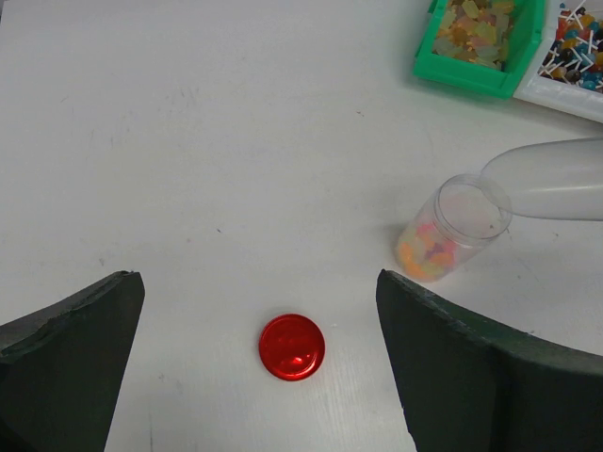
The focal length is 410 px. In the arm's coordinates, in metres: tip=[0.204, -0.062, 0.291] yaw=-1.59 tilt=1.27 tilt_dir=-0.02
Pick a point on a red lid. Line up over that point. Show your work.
Red lid: pixel (292, 339)
Going straight down, the gripper lands at: (265, 354)
Gap right in the image ≈ 0.027 m
Gap up in the image ≈ 0.015 m
Image right, in the arm's axes = (cos(yaw), sin(yaw)) = (cos(-1.59), sin(-1.59)) = (-0.019, -1.000)
Image up, in the arm's axes = (-sin(yaw), cos(yaw)) = (1.000, -0.019)
Move = gap right * image right + gap up * image up = 0.027 * (-0.019, -1.000) + 0.015 * (1.000, -0.019) = (0.014, -0.027) m
New position = tip + move = (0.204, -0.062) + (0.014, -0.027) = (0.218, -0.089) m
Distance to move = sqrt(0.014^2 + (-0.027)^2) = 0.030 m
Lined up before the move (within 0.02 m)? 0.030 >= 0.02, so no
